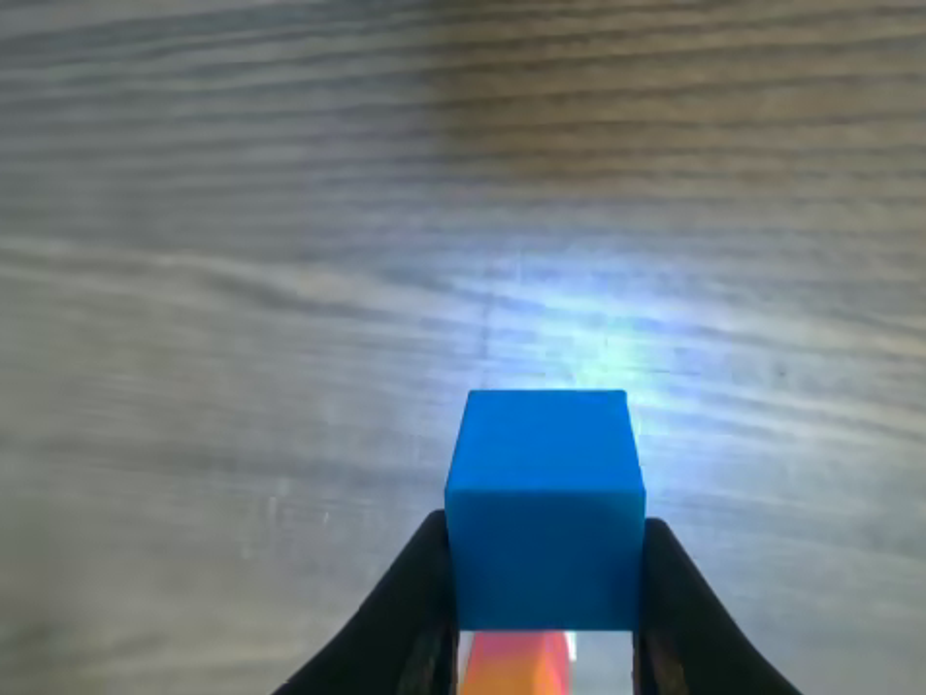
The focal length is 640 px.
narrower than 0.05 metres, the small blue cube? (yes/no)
Yes
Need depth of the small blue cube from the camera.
I'd estimate 0.081 metres.
